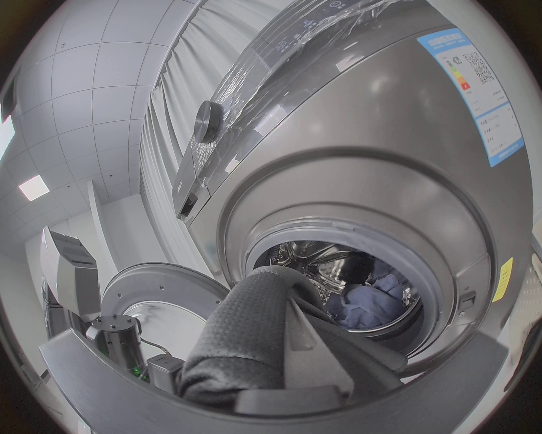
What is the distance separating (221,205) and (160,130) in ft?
5.74

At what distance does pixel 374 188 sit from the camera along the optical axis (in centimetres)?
10.8

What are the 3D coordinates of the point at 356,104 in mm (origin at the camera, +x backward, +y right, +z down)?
(-87, 66, -88)

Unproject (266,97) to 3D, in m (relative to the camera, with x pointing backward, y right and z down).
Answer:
(-0.120, -0.005, -0.117)

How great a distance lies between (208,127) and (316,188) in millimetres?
152

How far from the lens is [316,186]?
0.454ft

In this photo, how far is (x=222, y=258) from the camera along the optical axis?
0.32 meters

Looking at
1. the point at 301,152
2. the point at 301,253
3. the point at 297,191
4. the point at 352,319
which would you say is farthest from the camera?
the point at 301,253

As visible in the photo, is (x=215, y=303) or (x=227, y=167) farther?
(x=215, y=303)

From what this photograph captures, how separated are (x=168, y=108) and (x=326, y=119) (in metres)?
1.84

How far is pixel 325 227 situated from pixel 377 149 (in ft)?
0.28

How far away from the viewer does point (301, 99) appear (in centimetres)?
10.7

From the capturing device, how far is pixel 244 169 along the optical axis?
175 millimetres

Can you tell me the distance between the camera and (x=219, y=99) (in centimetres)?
16.3

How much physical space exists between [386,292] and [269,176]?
0.45 m

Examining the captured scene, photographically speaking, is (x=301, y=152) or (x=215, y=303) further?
(x=215, y=303)

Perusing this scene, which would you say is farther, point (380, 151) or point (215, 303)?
point (215, 303)

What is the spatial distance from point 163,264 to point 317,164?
37.3 cm

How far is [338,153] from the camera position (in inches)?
4.43

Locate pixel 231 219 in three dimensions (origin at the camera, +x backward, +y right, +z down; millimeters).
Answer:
(-246, -69, 4)

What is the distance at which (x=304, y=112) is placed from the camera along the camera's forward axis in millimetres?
112

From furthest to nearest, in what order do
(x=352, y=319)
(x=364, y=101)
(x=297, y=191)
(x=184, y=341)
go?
(x=352, y=319) → (x=184, y=341) → (x=297, y=191) → (x=364, y=101)

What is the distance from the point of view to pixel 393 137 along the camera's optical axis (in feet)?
0.27
